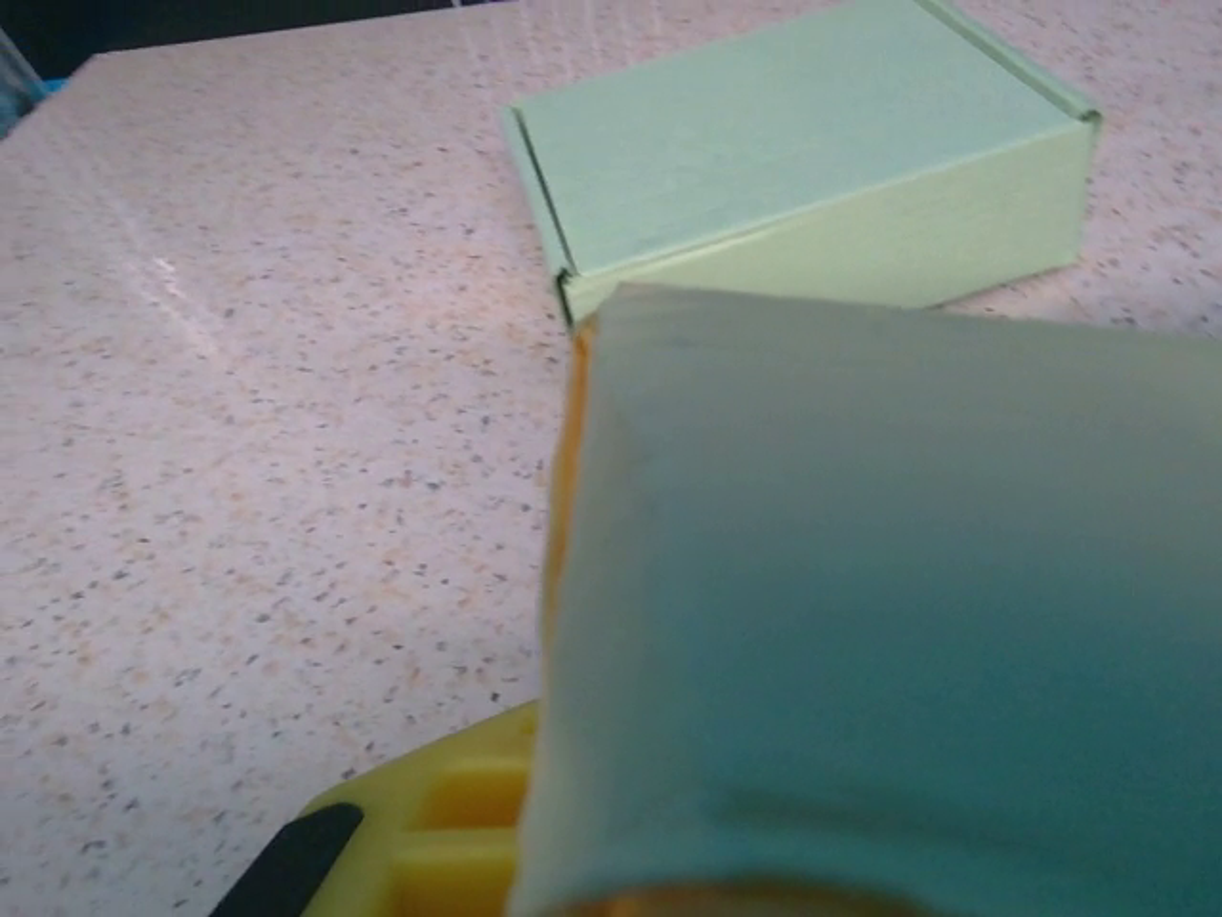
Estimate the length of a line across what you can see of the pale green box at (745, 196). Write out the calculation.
True span ≈ 15.1 cm
Endpoints: (546, 255), (1081, 97)
Span in the image = sqrt((1081 - 546)^2 + (255 - 97)^2) = 558 px
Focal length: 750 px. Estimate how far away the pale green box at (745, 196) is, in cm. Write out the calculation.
Depth = focal length * true span / span in the image = 750 * 15.1 / 558 = 20.3 cm
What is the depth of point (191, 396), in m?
0.25
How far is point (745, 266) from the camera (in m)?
0.20
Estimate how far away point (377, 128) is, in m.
0.34
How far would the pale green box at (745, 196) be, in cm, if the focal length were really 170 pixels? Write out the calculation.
Depth = focal length * true span / span in the image = 170 * 15.1 / 558 = 4.6 cm
